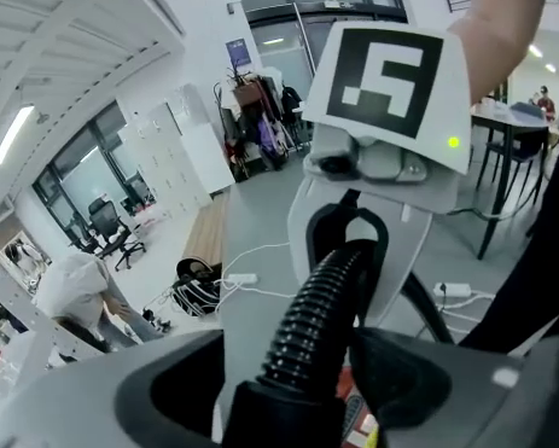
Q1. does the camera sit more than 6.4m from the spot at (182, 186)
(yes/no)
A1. No

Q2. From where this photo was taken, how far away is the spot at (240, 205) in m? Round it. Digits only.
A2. 2.1

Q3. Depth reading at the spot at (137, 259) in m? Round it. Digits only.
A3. 2.5

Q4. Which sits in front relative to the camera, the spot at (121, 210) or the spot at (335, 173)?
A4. spot at (335, 173)

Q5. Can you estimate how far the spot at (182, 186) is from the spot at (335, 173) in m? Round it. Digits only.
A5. 3.2

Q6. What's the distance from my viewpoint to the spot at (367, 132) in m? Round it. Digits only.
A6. 0.1

